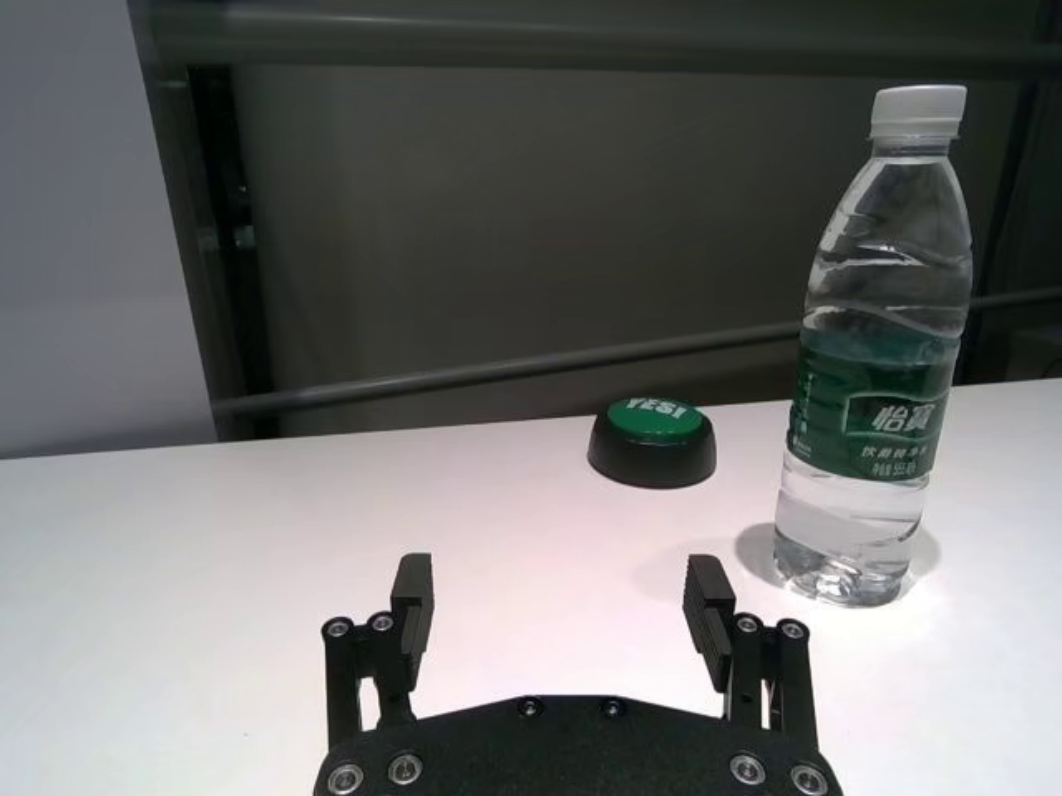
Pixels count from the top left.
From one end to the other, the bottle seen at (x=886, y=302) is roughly 221 mm.
